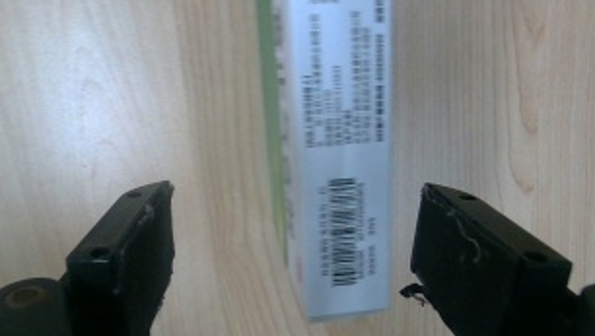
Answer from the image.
* **range to the carton at (x=337, y=107):** 12.4 centimetres
* **the spot at pixel (x=461, y=276)-the spot at pixel (x=187, y=274) closer to camera:** The spot at pixel (x=461, y=276)
* **distance from the carton at (x=337, y=107) to the spot at pixel (x=187, y=274):** 15.1 centimetres
* **est. distance the spot at pixel (x=277, y=315) to the spot at pixel (x=61, y=272):** 12.5 centimetres
* **the spot at pixel (x=496, y=16) distance to camera:** 22.7 centimetres
* **which farther the spot at pixel (x=61, y=272) vs the spot at pixel (x=314, y=63):** The spot at pixel (x=61, y=272)
* **camera range to the spot at pixel (x=277, y=315):** 24.7 centimetres
